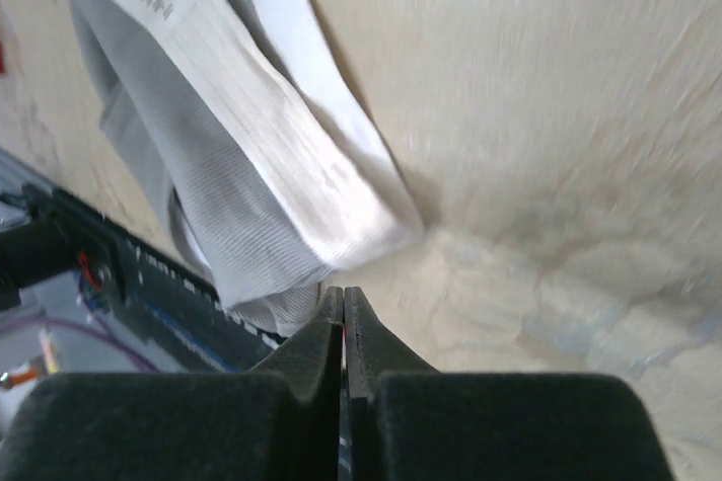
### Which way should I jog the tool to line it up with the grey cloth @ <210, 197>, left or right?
left

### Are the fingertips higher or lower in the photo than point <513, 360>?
higher

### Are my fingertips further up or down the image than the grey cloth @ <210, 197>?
down

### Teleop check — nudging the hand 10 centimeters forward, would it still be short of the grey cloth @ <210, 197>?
no

